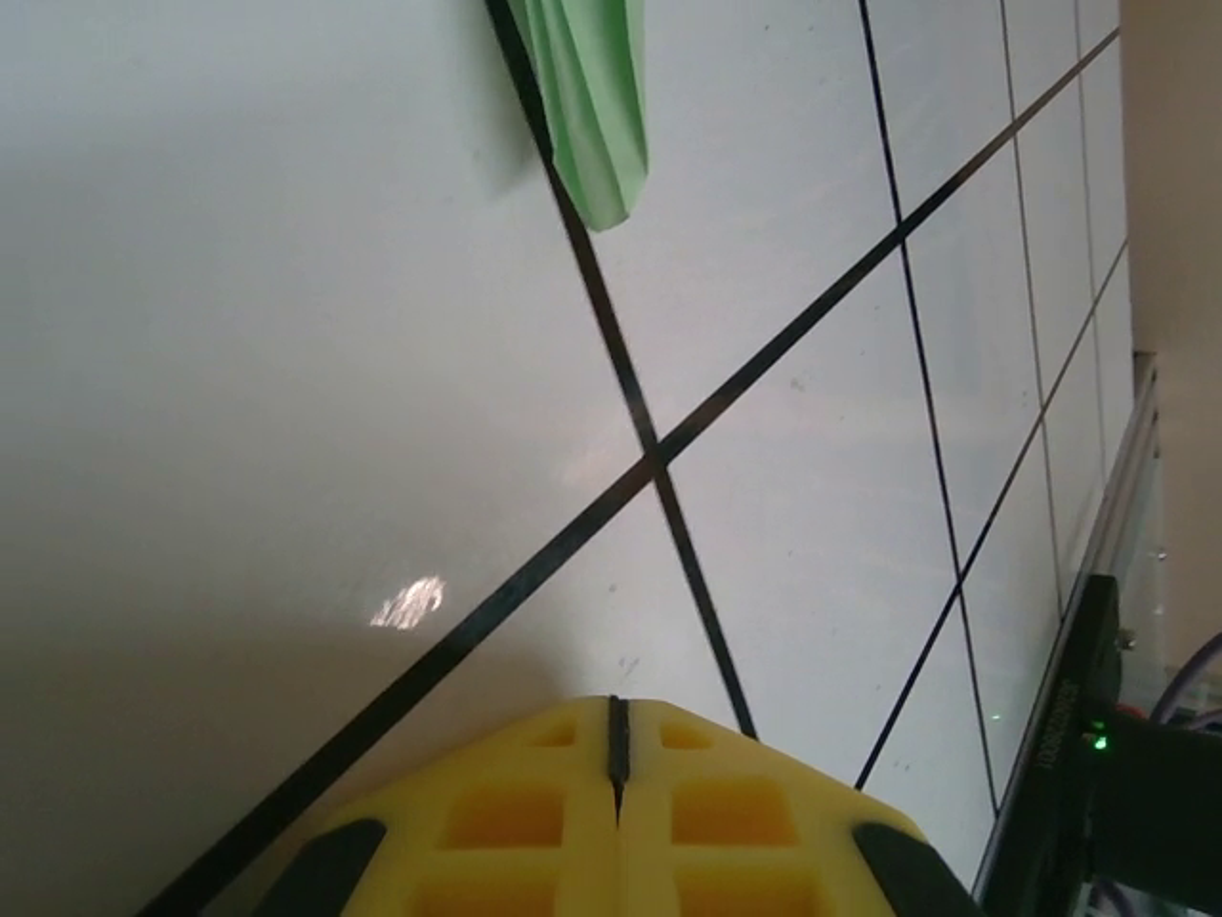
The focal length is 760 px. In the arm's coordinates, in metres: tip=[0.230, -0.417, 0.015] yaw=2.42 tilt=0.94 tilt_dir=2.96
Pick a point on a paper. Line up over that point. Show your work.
Paper: pixel (587, 42)
Spot straight below the gripper: (578, 724)
Gap right in the image ≈ -0.012 m
Gap up in the image ≈ 0.079 m
Image right, in the arm's axes = (cos(yaw), sin(yaw)) = (cos(2.42), sin(2.42)) = (-0.751, 0.661)
Image up, in the arm's axes = (-sin(yaw), cos(yaw)) = (-0.661, -0.751)
Move = gap right * image right + gap up * image up = -0.012 * (-0.751, 0.661) + 0.079 * (-0.661, -0.751) = (-0.043, -0.067) m
Goal = tip + move = (0.230, -0.417) + (-0.043, -0.067) = (0.187, -0.484) m
Length of the move = sqrt((-0.043)^2 + (-0.067)^2) = 0.080 m
Lined up before moving (within 0.02 m)? 0.080 >= 0.02, so no
